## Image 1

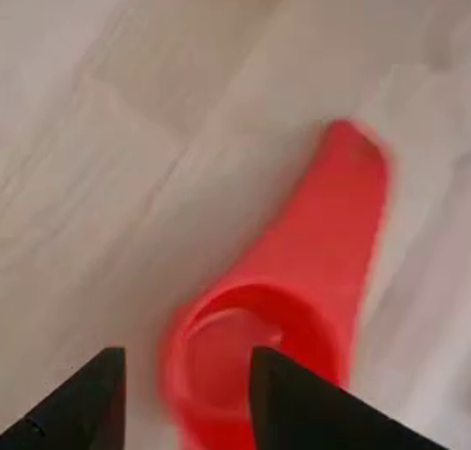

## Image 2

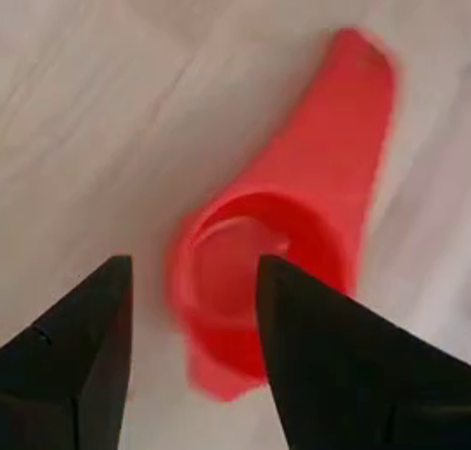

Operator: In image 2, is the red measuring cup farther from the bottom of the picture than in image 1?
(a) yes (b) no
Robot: (a) yes
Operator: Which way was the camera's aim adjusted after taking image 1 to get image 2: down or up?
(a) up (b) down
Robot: (b) down
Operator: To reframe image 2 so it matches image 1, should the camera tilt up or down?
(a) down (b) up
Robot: (b) up
